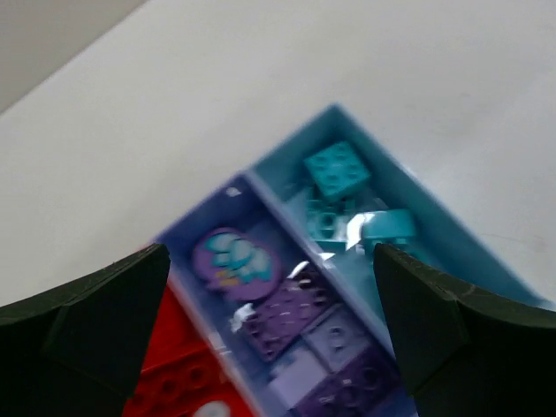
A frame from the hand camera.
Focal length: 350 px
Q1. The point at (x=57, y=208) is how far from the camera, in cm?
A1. Depth: 32.0 cm.

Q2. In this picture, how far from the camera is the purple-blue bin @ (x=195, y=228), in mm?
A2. Estimated at 235 mm.

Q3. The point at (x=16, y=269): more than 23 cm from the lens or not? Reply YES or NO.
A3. YES

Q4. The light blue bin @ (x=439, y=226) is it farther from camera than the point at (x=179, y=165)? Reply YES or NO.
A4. NO

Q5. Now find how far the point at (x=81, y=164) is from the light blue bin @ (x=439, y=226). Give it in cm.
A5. That's roughly 31.5 cm.

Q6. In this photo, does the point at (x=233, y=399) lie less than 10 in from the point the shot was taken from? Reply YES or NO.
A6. YES

